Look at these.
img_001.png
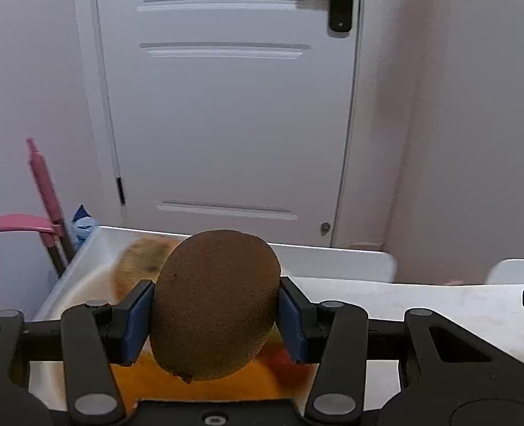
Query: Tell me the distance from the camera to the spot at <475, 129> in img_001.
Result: Its depth is about 738 millimetres.
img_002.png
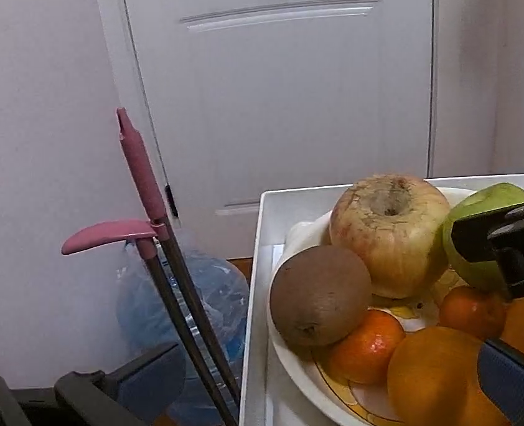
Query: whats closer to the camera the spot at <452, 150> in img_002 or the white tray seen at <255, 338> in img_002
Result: Should be the white tray seen at <255, 338> in img_002.
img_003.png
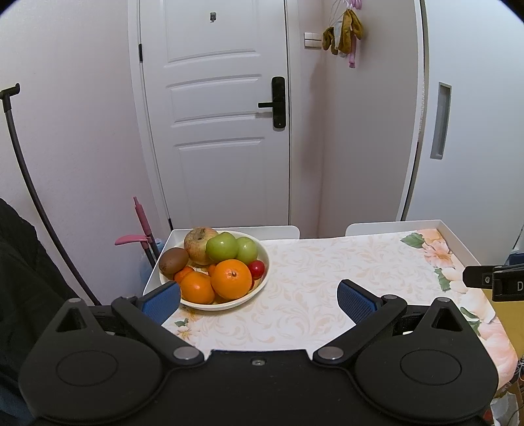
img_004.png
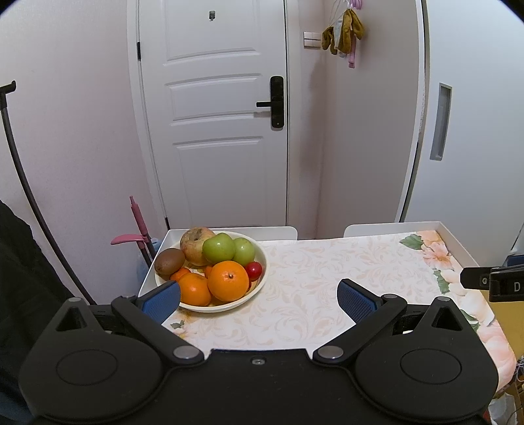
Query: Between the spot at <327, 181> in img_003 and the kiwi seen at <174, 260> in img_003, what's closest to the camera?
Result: It looks like the kiwi seen at <174, 260> in img_003 is nearer.
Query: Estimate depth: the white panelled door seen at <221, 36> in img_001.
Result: Close to 1075 millimetres.
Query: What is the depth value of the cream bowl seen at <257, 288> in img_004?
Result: Approximately 374 millimetres.
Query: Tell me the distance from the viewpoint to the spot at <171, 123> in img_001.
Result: 1242 millimetres.
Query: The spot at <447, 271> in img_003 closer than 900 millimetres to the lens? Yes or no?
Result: Yes
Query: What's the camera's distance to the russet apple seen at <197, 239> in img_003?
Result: Looks like 447 millimetres.
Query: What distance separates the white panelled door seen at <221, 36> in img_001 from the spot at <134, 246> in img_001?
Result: Looks like 942 millimetres.
